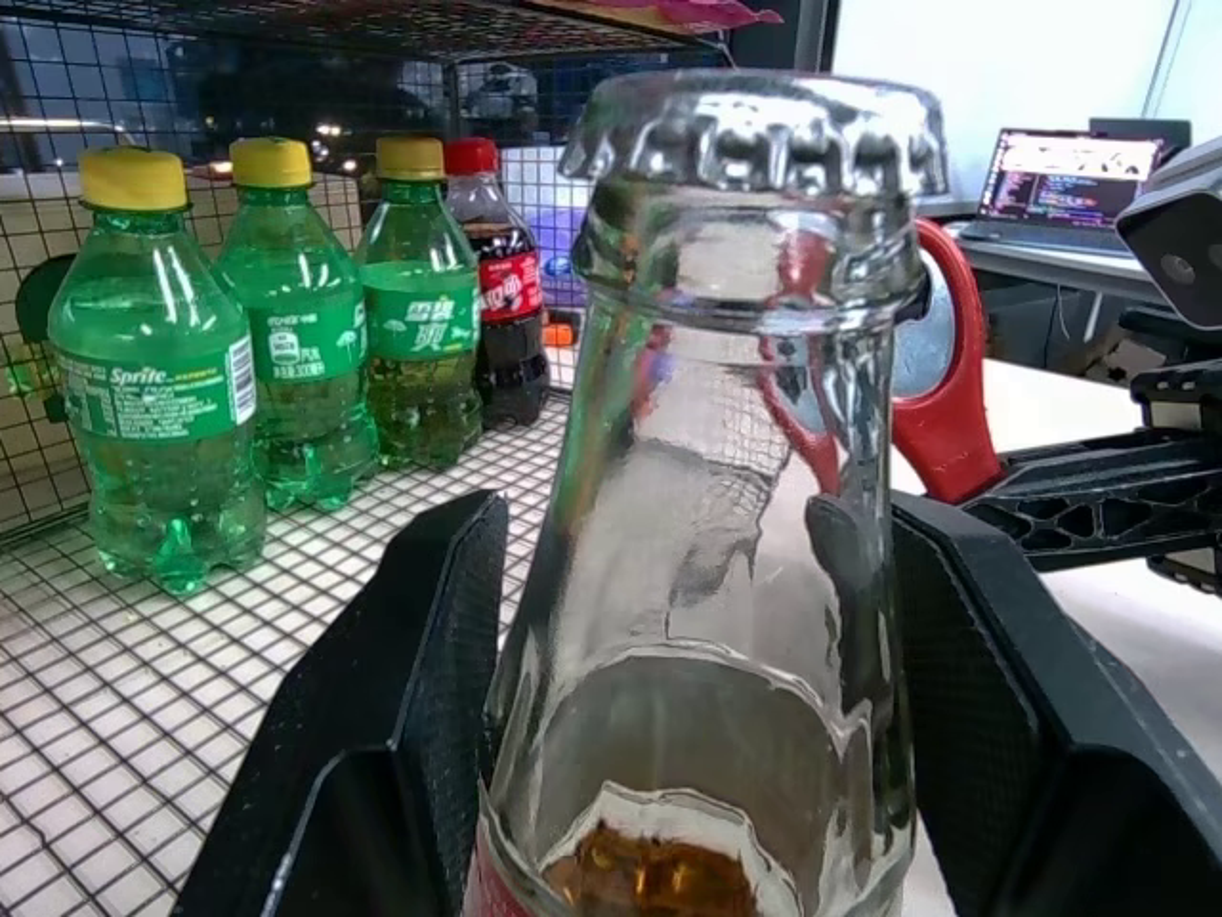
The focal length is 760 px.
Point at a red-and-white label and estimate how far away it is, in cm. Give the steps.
Position in the image: (510, 291)
Opposite edges: (504, 258), (514, 318)
Size in pixels = √((514 − 504)² + (318 − 258)²) = 61 px
True size ≈ 3.3 cm
Depth = focal length × true size ÷ size in pixels = 760 × 3.3 ÷ 61 = 41.1 cm
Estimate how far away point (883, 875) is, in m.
0.077
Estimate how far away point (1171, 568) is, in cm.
19.0
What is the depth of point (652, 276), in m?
0.072
